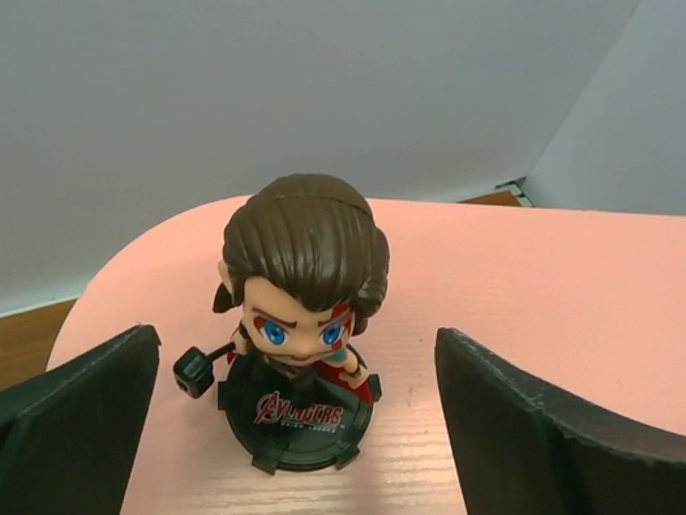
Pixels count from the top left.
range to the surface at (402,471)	18 centimetres
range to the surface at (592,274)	25 centimetres
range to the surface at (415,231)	24 centimetres
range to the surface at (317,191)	12 centimetres
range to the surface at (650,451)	6 centimetres
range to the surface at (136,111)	44 centimetres
